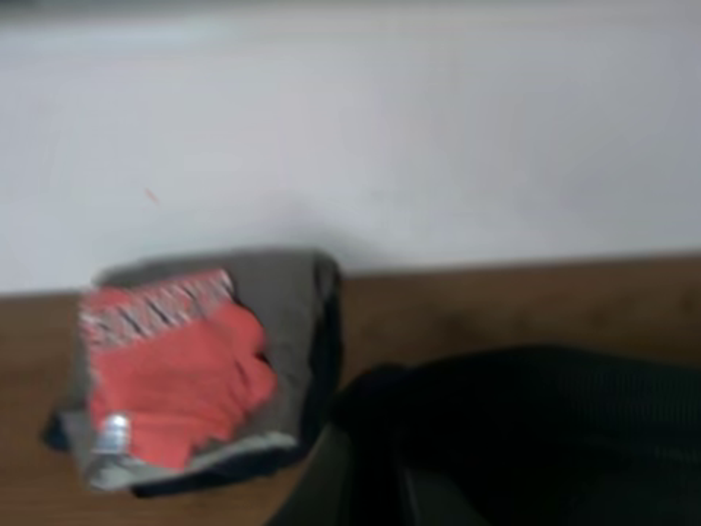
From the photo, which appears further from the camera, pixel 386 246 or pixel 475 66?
pixel 386 246

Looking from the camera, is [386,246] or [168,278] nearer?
[168,278]

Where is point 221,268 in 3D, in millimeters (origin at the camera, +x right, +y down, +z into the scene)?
(-162, 7, 607)

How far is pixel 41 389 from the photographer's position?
24.38 inches

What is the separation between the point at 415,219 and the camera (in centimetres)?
62.4

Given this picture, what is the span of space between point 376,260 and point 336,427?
60.2 cm

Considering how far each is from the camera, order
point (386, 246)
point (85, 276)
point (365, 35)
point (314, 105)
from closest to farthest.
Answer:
point (365, 35) → point (314, 105) → point (386, 246) → point (85, 276)

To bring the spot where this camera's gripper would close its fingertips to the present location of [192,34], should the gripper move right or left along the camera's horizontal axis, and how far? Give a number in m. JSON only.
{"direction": "left", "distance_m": 0.152}

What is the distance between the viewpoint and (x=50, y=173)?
1.867 feet

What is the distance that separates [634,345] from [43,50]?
740mm

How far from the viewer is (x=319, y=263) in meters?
0.586

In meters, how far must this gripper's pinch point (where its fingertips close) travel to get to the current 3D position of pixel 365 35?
0.433

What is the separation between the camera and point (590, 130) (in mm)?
525

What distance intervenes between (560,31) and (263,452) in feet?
1.651

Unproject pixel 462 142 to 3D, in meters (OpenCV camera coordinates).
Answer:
(0.128, -0.137, 0.536)

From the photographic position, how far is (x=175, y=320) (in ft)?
1.652

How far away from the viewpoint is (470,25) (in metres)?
0.440

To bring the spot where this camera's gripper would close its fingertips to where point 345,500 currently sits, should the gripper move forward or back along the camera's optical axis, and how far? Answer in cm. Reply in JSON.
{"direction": "back", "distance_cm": 3.4}

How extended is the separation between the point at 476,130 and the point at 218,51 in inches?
11.08

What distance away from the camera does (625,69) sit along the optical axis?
1.547ft

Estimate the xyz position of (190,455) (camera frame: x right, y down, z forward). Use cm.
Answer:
(-15.5, 18.7, 46.7)

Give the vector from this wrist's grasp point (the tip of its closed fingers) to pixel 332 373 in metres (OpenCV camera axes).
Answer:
(-0.025, 0.100, 0.483)

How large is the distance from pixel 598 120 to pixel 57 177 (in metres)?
0.627

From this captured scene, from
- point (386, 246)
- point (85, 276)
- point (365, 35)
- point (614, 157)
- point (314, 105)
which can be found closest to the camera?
point (365, 35)

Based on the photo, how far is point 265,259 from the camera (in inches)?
23.86

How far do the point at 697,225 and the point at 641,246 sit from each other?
0.246ft
